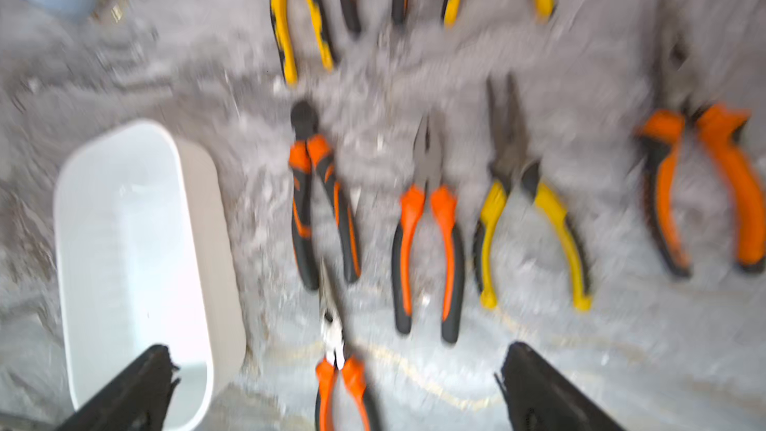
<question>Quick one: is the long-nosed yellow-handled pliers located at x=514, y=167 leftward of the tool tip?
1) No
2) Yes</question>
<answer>1) No</answer>
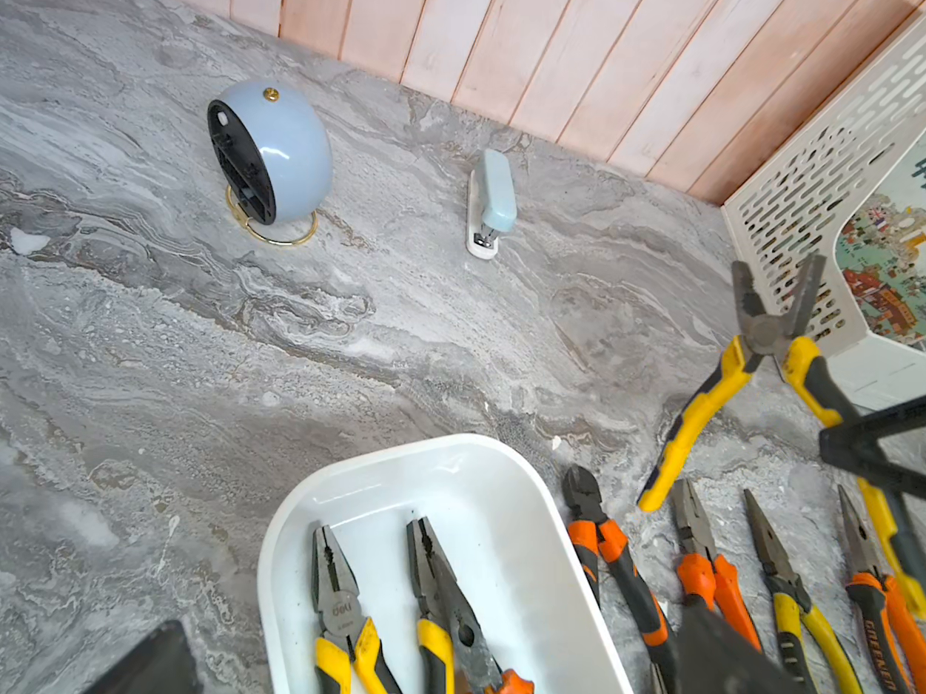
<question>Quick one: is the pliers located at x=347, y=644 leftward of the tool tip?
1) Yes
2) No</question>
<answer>1) Yes</answer>
